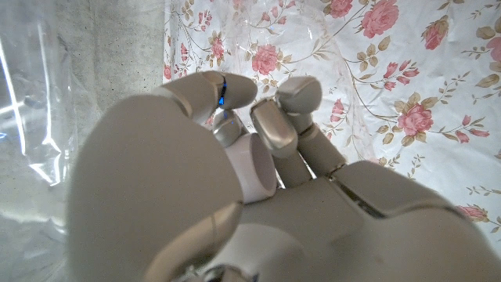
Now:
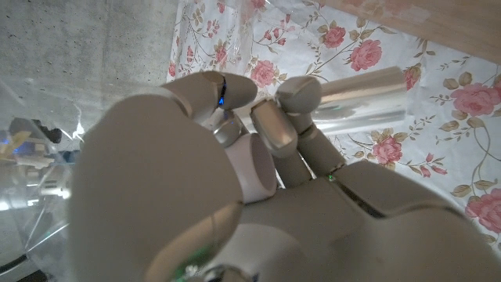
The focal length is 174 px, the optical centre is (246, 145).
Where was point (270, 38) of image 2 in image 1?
[269, 19]
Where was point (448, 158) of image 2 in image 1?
[489, 118]
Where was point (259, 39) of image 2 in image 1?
[257, 22]
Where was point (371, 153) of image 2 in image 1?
[396, 125]
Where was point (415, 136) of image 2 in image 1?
[447, 99]
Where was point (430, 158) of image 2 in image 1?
[467, 121]
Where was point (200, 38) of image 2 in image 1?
[192, 33]
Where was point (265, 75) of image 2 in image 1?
[268, 61]
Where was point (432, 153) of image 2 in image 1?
[469, 115]
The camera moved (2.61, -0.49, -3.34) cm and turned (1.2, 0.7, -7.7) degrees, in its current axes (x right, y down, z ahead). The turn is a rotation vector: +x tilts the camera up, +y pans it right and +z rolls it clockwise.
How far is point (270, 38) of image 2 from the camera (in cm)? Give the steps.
Same point in image 1: (269, 19)
Lens distortion: small, but non-square pixels can throw off triangulation
Depth by eye ≈ 52.6 cm
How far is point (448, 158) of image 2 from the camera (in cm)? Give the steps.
Same point in image 1: (489, 118)
Lens distortion: small
Without the rotation = (489, 118) rotated by (-1.2, -0.7, 7.7) degrees = (484, 154)
Parallax in x = 484 - 448 = 36 px
Pixels from centre = 484 - 246 = 238 px
Depth = (focal length * move right - pixels from centre * move ahead) / parallax = (174 * 2.61 - 238 * (-3.34)) / 36 = (454.14 - (-794.92)) / 36 = 1249.06 / 36 = 34.7 cm
